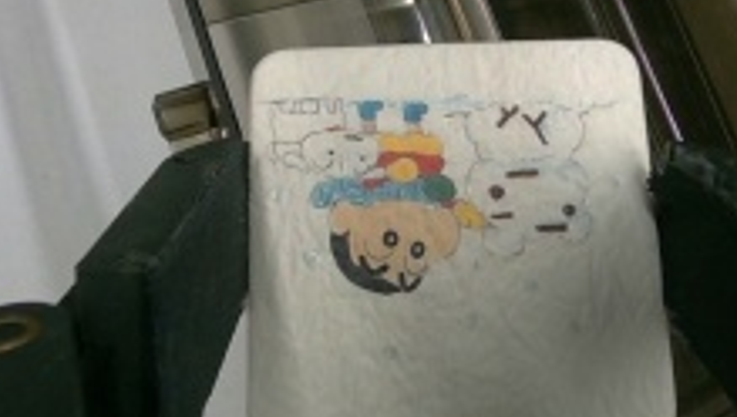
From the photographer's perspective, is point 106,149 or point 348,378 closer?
point 348,378

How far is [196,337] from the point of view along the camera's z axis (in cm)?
7.7

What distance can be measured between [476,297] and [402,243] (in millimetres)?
11

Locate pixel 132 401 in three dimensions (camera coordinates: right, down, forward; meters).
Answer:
(-0.021, 0.017, 0.069)

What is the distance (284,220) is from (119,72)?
0.152 meters

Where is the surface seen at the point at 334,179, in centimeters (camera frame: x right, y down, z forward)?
(-0.4, -0.4, 9.3)

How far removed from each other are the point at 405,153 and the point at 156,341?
0.128 feet

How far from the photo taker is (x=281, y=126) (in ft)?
0.307

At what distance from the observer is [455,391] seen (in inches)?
3.56

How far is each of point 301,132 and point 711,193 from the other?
49 mm

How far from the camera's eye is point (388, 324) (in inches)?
3.59

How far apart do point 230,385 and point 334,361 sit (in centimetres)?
13.4

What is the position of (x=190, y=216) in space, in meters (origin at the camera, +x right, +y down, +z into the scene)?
(-0.018, 0.001, 0.075)

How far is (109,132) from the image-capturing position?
0.219 metres

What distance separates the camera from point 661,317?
0.090 meters

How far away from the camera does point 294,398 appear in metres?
0.091

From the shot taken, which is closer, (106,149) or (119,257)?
(119,257)

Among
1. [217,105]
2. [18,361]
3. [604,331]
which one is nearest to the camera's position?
[18,361]

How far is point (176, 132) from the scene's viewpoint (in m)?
0.143

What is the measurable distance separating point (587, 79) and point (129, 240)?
0.059 metres

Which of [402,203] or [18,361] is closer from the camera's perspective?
[18,361]

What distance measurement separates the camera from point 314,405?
91 millimetres

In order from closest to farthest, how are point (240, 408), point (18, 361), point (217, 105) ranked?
point (18, 361) → point (217, 105) → point (240, 408)
